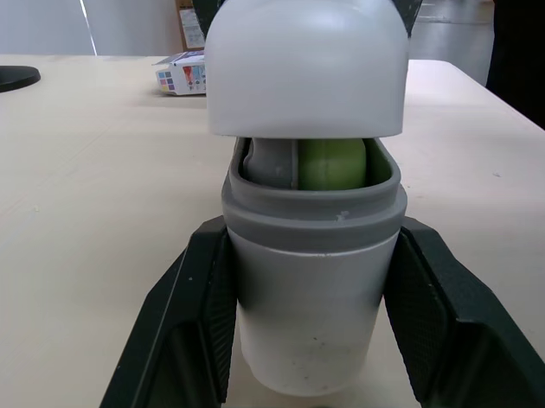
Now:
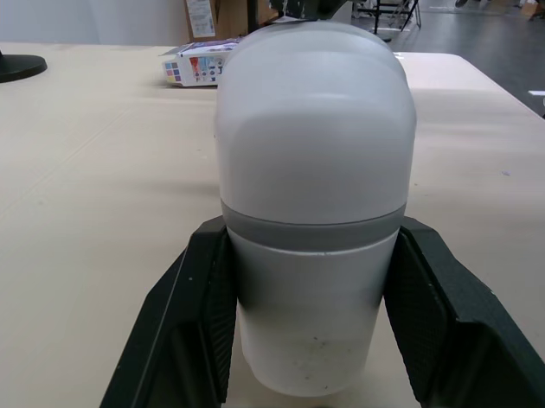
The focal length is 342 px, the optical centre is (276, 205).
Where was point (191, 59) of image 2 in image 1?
[184, 68]
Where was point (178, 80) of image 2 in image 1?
[172, 89]
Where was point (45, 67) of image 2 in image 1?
[38, 78]
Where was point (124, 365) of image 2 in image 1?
on the gripper
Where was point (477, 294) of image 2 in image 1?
on the gripper
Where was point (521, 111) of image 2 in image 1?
[510, 115]
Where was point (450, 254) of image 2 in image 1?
on the gripper
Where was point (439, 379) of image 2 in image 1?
on the gripper
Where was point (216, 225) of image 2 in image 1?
on the gripper
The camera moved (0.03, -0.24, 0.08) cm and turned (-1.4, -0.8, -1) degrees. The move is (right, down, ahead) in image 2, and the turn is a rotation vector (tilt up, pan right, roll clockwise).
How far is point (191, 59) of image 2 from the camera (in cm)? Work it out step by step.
Match in image 1: (184, 68)
Lens distortion: small
Corrected for the turn = (184, 68) rotated by (1.4, 0.8, 1) degrees = (191, 57)
Parallax in y = 57 - 59 = -2 px, too small to triangulate
Depth by eye ≈ 34.9 cm
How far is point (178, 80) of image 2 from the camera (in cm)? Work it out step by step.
Match in image 1: (172, 89)
Lens distortion: small
Corrected for the turn = (172, 89) rotated by (1.4, 0.8, 1) degrees = (178, 78)
Parallax in y = 78 - 80 = -2 px, too small to triangulate
Depth by eye ≈ 36.2 cm
